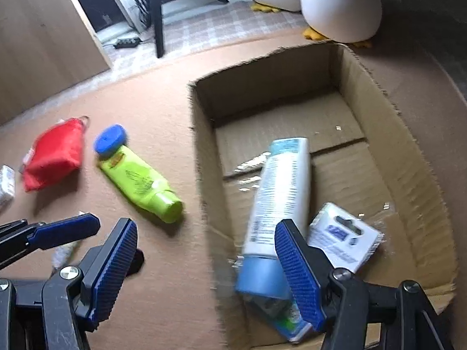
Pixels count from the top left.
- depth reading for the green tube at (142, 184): 27.6 cm
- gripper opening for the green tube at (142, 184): 4.4 cm
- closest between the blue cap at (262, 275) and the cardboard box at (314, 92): the blue cap
